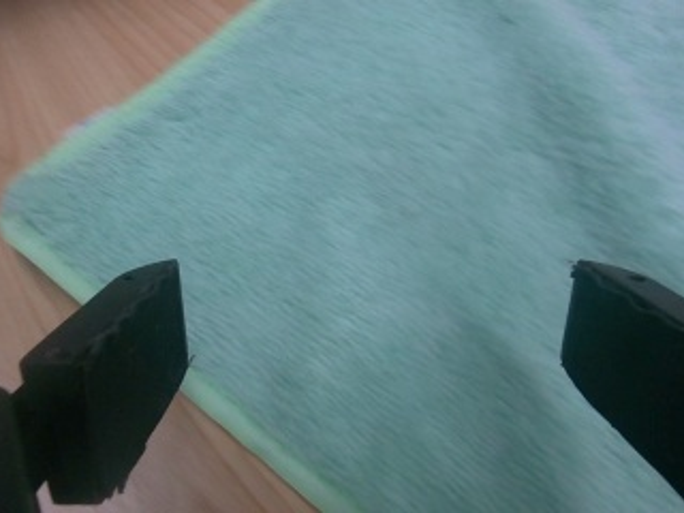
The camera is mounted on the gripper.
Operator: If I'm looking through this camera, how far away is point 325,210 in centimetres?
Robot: 15.1 cm or so.
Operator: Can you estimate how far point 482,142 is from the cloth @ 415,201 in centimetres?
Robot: About 3.4 cm.
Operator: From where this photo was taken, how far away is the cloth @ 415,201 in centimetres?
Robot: Approximately 15.1 cm.
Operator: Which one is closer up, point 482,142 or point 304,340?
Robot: That would be point 304,340.
